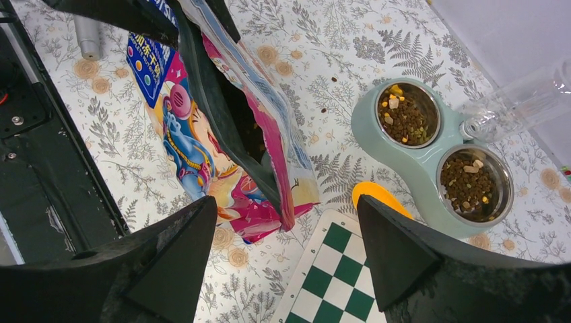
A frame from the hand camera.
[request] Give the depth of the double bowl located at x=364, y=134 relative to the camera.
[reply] 19.4 inches.
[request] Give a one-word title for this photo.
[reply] Feeding
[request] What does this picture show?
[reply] A gripper is over a floral-patterned surface with an open colorful bag, a pale green double feeder holding dry food, and a green and white checkerboard.
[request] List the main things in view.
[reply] Open bag, double feeder, clear bottle, checkerboard, orange object
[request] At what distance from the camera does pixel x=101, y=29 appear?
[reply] 19.7 inches.
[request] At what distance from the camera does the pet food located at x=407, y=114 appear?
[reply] 19.7 inches.
